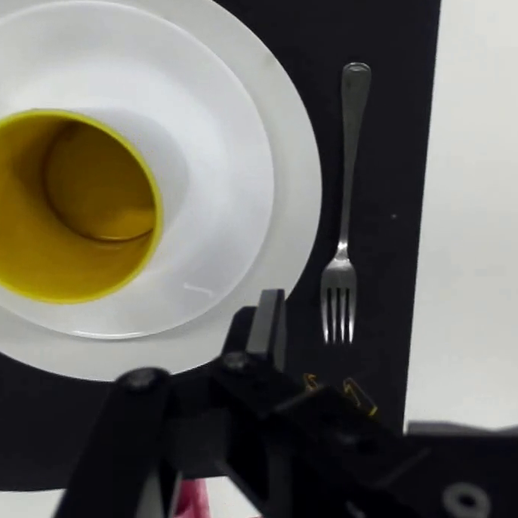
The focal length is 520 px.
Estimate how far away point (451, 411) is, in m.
0.407
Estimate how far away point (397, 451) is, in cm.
8.1
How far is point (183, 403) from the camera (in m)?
0.108
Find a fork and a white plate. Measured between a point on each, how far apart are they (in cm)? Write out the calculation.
Fork: at (338, 281), depth ≈ 35.7 cm
White plate: at (86, 358), depth ≈ 32.5 cm
Offset in the image plane ≈ 16.6 cm
Depth offset = 35.7 - 32.5 = 3.2 cm
Distance = √(offset in the image plane² + depth offset²) = √(16.6² + 3.2²) = 16.9 cm
